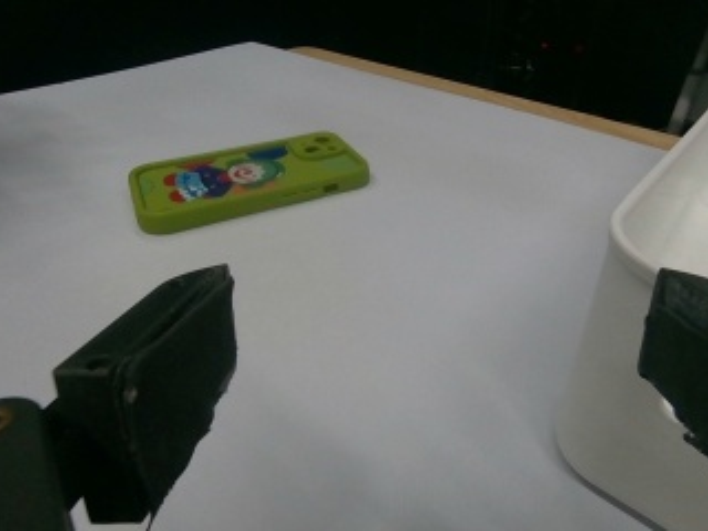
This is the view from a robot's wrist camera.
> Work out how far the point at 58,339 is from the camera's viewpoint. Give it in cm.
23.0 cm.
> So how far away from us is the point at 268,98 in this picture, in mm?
481 mm.
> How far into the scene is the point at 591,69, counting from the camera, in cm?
171.0 cm.
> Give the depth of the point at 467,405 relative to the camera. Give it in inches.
7.4 in.
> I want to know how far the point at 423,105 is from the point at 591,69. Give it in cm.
159.4 cm.
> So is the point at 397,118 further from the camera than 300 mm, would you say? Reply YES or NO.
YES.
